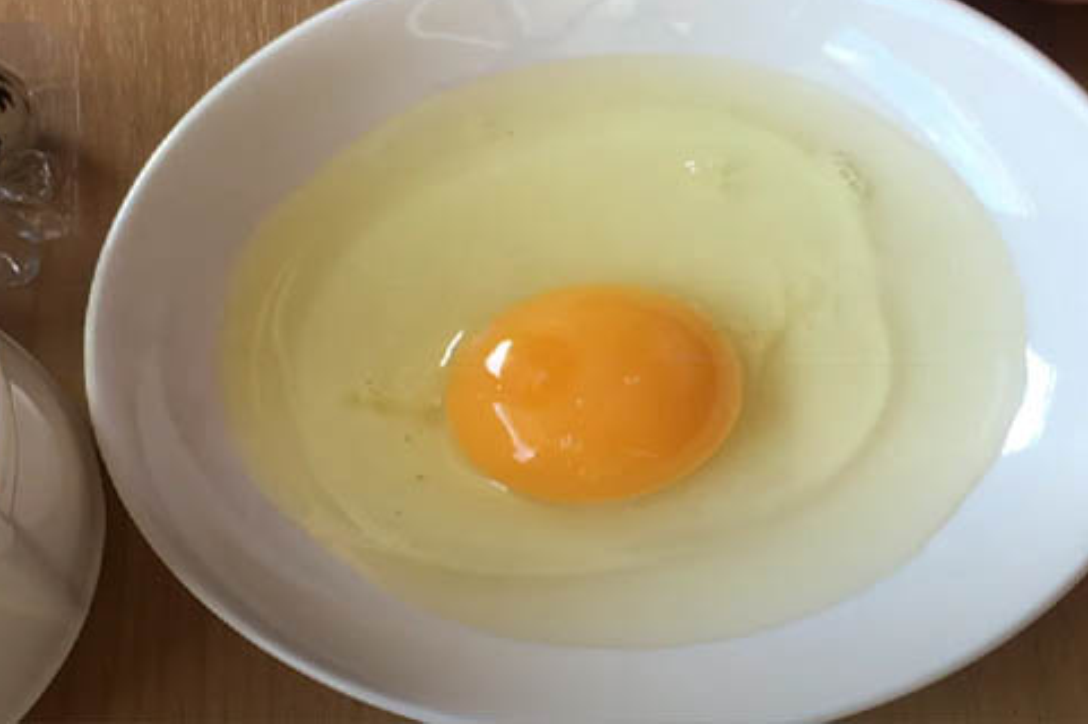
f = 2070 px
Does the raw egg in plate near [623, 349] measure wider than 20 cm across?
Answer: No
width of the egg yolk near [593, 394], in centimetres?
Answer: 4.5
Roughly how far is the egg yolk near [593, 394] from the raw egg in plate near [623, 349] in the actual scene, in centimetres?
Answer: 0.8
